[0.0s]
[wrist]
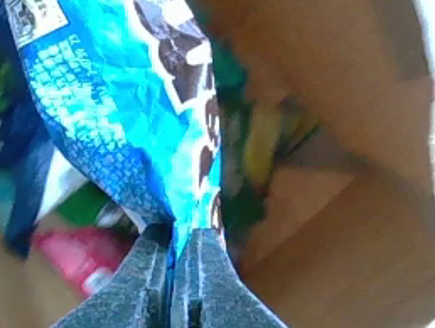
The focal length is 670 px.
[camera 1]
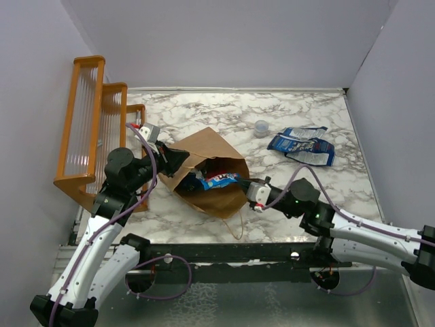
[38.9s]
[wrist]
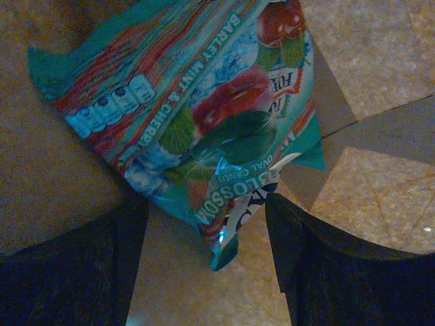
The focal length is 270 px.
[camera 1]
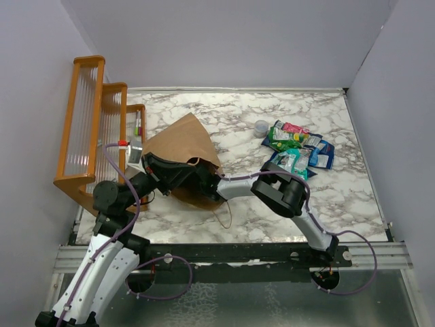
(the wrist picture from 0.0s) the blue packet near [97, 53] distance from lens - 0.132 m
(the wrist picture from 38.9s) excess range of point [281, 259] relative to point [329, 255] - 0.047 m
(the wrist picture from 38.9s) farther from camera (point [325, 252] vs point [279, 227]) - point [279, 227]
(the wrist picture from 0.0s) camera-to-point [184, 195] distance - 0.135 m
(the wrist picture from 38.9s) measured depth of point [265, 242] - 0.163 m
